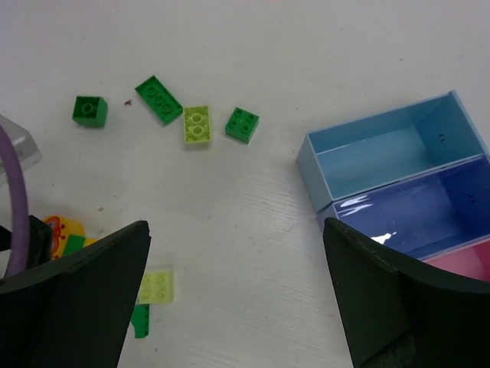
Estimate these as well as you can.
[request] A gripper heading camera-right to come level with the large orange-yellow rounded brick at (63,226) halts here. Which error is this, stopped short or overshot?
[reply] overshot
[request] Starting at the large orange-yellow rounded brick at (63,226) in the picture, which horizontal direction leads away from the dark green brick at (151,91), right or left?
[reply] left
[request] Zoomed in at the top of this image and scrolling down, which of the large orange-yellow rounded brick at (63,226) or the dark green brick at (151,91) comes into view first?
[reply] the dark green brick
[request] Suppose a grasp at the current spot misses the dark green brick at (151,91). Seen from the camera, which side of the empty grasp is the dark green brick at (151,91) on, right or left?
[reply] left
